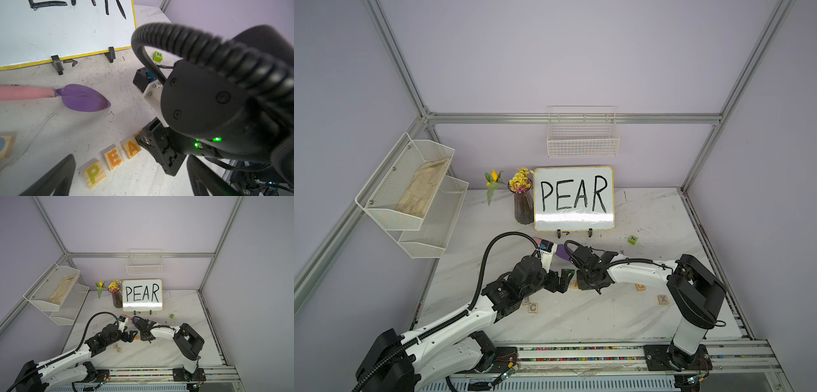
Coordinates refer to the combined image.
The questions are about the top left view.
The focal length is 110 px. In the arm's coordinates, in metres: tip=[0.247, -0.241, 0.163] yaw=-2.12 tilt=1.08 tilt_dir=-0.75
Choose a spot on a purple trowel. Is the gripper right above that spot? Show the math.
Purple trowel: at (83, 98)
Going straight down, the gripper lands at: (106, 169)
Gap right in the image ≈ -0.067 m
Gap up in the image ≈ 0.115 m
Image right, in the arm's axes = (cos(yaw), sin(yaw)) = (cos(-2.12), sin(-2.12)) = (-0.522, -0.853)
Image up, in the arm's axes = (-sin(yaw), cos(yaw)) = (0.853, -0.522)
Move = gap right × image right + gap up × image up = -0.067 × (-0.522, -0.853) + 0.115 × (0.853, -0.522) = (0.133, -0.003) m
Target = tip + move = (0.247, -0.241) + (0.133, -0.003) = (0.380, -0.244) m
Length of the move = √(0.133² + (-0.003)²) = 0.133 m
Lined up (within 0.02 m)? 0.133 ≥ 0.02, so no
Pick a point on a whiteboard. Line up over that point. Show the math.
Whiteboard: at (53, 34)
Going straight down, the gripper lands at: (106, 169)
Gap right in the image ≈ -0.151 m
Gap up in the image ≈ 0.228 m
Image right, in the arm's axes = (cos(yaw), sin(yaw)) = (cos(-2.12), sin(-2.12)) = (-0.522, -0.853)
Image up, in the arm's axes = (-sin(yaw), cos(yaw)) = (0.853, -0.522)
Move = gap right × image right + gap up × image up = -0.151 × (-0.522, -0.853) + 0.228 × (0.853, -0.522) = (0.273, 0.010) m
Target = tip + move = (0.247, -0.241) + (0.273, 0.010) = (0.520, -0.231) m
Length of the move = √(0.273² + 0.010²) = 0.273 m
Already lined up (within 0.02 m)? 0.273 ≥ 0.02, so no
